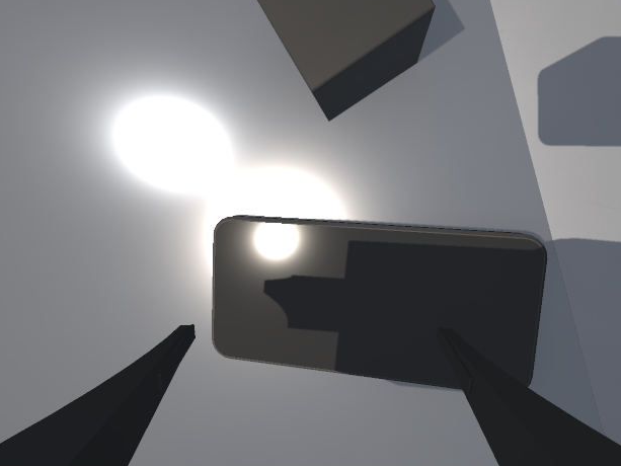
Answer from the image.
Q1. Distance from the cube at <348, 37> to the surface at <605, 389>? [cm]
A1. ~18.1 cm

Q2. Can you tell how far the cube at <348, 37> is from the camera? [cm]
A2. I'd estimate 10.9 cm.

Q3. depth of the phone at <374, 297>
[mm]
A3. 154 mm from the camera.

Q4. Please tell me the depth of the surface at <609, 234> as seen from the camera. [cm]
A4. About 14.1 cm.

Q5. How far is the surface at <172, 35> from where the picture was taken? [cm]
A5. 16.7 cm, roughly.

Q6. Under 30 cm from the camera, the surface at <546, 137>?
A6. yes

